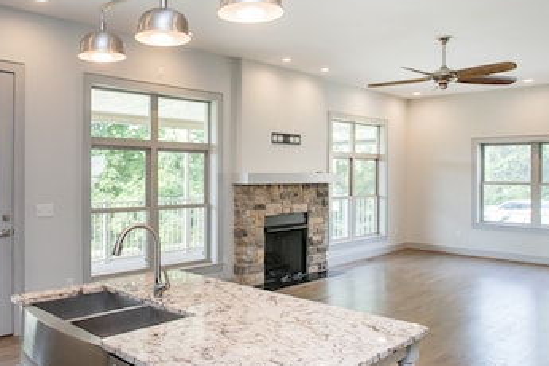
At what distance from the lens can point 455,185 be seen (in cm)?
929

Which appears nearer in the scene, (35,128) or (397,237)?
(35,128)

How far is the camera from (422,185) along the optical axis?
9.70m

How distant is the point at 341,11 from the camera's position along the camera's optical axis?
4497 mm

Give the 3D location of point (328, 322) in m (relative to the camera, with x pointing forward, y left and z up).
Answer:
(2.05, -0.21, -0.56)

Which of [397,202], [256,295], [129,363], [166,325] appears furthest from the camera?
[397,202]

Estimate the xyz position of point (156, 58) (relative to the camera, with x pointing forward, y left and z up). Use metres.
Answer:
(5.21, 1.30, 1.37)

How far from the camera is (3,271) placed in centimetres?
405

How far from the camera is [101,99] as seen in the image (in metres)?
4.85

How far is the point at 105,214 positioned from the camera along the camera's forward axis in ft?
16.2

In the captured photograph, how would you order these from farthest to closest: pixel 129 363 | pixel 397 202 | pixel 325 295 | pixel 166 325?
pixel 397 202 > pixel 325 295 > pixel 166 325 > pixel 129 363

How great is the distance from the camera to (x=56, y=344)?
6.17 feet

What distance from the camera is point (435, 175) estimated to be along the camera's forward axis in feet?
31.3

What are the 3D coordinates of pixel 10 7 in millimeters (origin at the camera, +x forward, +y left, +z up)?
(4025, 2332, 1554)

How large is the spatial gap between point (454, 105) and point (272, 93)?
4.11 meters

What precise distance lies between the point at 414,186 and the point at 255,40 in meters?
5.51

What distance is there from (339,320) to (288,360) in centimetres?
51

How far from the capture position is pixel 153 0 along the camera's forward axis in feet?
13.1

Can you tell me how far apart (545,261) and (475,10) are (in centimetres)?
547

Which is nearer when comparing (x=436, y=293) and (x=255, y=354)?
(x=255, y=354)

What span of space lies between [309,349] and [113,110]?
13.0 ft

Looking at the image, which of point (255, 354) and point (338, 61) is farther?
point (338, 61)

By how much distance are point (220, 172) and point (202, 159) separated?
0.27m
